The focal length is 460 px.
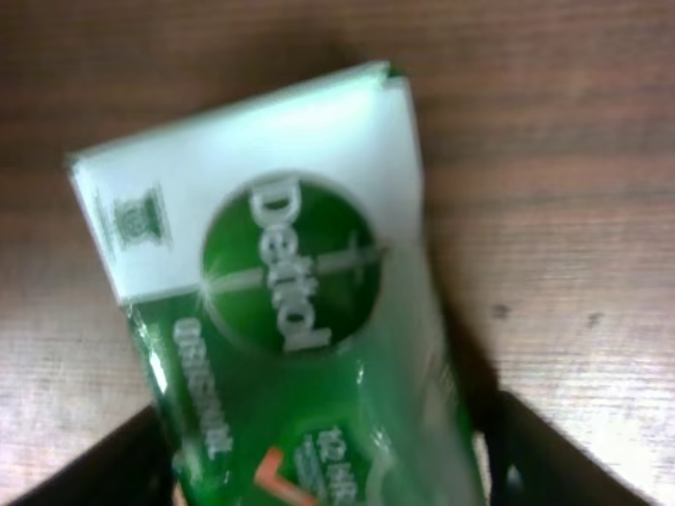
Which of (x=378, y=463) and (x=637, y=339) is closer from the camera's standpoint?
(x=378, y=463)

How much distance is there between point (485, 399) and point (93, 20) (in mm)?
119

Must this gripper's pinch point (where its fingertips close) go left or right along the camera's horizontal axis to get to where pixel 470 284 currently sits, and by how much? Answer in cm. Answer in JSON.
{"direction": "right", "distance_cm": 3.2}

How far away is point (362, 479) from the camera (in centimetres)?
7.1

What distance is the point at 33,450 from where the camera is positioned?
0.120 m

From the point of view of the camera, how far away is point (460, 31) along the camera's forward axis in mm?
87

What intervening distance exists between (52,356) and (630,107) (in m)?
0.141

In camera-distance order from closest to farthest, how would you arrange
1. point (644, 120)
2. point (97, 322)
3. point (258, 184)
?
point (258, 184), point (644, 120), point (97, 322)

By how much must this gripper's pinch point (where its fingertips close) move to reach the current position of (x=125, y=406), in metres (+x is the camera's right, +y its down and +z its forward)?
(-0.049, 0.005, 0.018)

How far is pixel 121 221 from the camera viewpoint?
6.5 centimetres

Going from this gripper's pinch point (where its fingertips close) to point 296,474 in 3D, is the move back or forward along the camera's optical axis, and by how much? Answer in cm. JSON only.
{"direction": "back", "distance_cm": 2.5}

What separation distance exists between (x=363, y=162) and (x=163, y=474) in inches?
2.63

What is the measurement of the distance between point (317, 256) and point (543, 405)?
2.64 inches

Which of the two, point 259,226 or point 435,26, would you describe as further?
point 435,26

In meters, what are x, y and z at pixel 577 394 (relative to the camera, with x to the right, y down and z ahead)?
(0.051, 0.030, 0.098)

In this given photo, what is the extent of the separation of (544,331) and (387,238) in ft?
0.167

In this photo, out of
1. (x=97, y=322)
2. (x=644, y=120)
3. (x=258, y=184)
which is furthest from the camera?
(x=97, y=322)

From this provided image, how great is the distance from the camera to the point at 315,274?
6.5 centimetres

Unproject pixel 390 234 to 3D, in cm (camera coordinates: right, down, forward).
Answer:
(0.8, -0.3, 6.6)

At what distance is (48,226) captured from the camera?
0.106m

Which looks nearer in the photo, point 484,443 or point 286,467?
point 286,467

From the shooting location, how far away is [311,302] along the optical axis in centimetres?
6.6

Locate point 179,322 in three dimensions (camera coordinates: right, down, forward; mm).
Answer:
(-24, 10, 67)

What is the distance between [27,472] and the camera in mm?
122

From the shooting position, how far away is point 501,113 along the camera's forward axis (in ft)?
0.293

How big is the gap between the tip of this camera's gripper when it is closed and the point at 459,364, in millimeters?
33

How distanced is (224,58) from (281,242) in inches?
2.02
